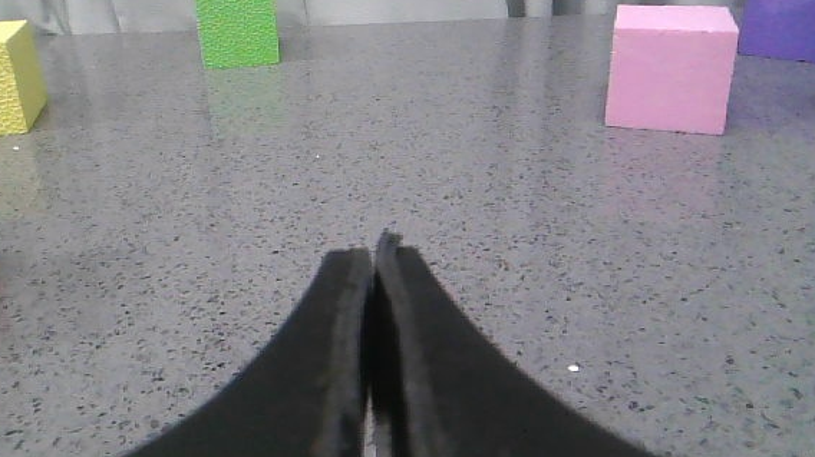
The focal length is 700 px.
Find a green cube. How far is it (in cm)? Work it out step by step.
Position in the image: (236, 9)
Opposite edges: (198, 26), (274, 19)
Size in the image = √((274 − 198)² + (26 − 19)²) = 76 px
Actual size ≈ 5.9 cm
Distance = focal length × actual size ÷ size in the image = 700 × 5.9 ÷ 76 = 54.3 cm
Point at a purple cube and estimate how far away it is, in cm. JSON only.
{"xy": [785, 20], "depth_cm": 50.9}
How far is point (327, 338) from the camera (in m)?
0.082
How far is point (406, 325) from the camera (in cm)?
8.6
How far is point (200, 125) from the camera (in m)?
0.450
